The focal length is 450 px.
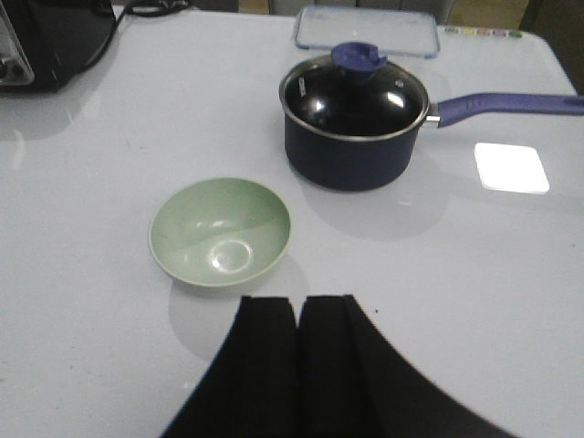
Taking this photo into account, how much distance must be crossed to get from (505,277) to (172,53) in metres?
0.590

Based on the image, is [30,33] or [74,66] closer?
[30,33]

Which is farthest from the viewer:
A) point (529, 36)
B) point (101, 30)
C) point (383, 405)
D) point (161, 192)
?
point (529, 36)

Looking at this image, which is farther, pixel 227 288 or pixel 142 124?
pixel 142 124

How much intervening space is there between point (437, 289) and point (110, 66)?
58.2 cm

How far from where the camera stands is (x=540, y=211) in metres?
0.521

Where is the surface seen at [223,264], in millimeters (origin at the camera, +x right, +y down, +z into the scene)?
(-68, 58, 466)

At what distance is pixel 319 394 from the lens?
0.081m

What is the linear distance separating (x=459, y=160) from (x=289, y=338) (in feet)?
1.757

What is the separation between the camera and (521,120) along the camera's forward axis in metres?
0.634

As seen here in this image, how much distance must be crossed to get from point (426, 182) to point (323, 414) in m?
0.505

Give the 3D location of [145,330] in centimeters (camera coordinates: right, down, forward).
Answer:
(-13.2, 11.2, 41.4)

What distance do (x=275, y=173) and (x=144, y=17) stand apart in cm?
46.6

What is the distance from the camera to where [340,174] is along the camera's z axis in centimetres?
51.0

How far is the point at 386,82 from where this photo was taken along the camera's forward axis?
51.4cm

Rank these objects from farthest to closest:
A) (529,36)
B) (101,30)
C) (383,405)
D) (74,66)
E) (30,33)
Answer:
(529,36) → (101,30) → (74,66) → (30,33) → (383,405)

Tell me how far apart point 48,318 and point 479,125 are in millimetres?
571

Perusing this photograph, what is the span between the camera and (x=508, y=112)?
0.500m

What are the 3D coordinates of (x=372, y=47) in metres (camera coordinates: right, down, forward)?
(0.091, -0.175, 0.493)

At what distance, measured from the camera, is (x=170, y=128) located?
0.608 m

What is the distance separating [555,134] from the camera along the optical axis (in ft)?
2.017

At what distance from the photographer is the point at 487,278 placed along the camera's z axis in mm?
459

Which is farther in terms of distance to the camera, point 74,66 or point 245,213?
point 74,66
